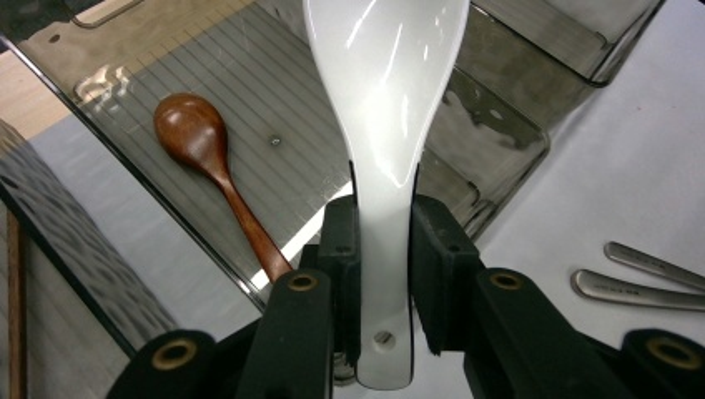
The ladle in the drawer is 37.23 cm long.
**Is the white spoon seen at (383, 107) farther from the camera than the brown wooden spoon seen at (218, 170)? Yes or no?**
no

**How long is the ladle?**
The ladle is 37.23 cm long.

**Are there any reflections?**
Yes, bright light reflects off the shiny surfaces.

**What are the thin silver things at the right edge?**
Metal utensil handles

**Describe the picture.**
A black gripper holds a glossy white spoon above clear tinted trays, one with a brown wooden spoon in it, with metal utensil handles lying on a pale surface to the right.

